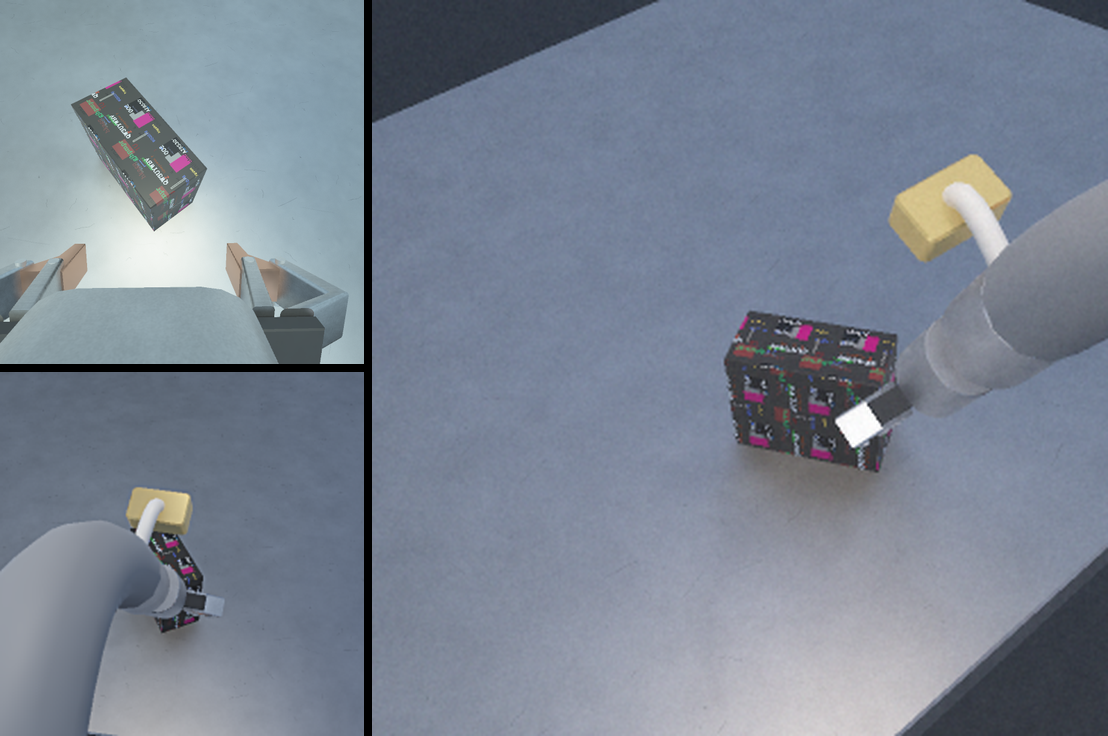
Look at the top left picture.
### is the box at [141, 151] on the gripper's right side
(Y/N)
N

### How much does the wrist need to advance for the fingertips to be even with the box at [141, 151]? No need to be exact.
about 6 cm

